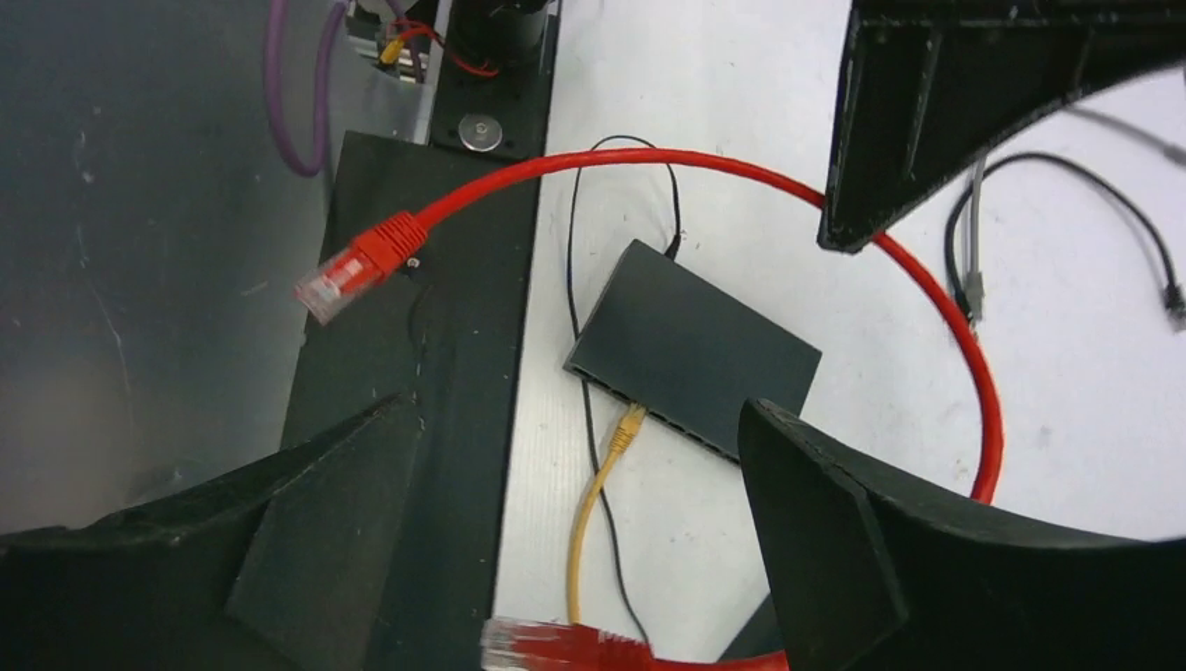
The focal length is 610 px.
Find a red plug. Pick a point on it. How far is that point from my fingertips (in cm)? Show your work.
Where the fingertips would meet: at (576, 409), depth ≈ 14.9 cm
Red plug: at (381, 250), depth ≈ 17.4 cm
Forward = object depth - fingertip depth = 17.4 - 14.9 = 2.5 cm
Right of the fingertips ≈ -5.6 cm
Down from the fingertips ≈ -4.2 cm
Straight-line distance = √(forward² + right² + down²) = √(2.5² + (-5.6)² + (-4.2)²) = 7.4 cm
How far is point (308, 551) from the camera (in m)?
0.091
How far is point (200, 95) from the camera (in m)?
0.385
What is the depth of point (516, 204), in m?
0.424
